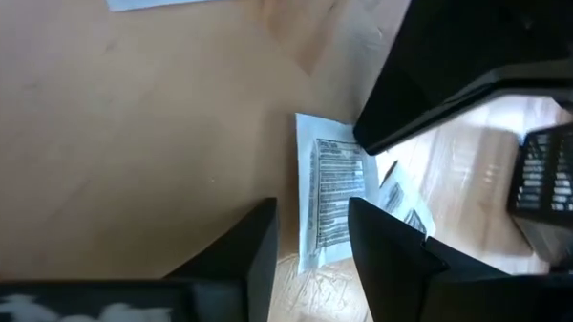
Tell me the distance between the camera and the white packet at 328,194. 12.2 centimeters
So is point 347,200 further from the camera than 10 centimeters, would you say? Yep
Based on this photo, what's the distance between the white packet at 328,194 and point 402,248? 5.4 centimeters
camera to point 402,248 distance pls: 6.9 centimeters
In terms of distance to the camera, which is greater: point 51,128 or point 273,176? Point 273,176
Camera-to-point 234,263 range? 6.3 centimeters
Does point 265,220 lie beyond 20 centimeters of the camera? Nope
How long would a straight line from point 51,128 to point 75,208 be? 1.9 centimeters
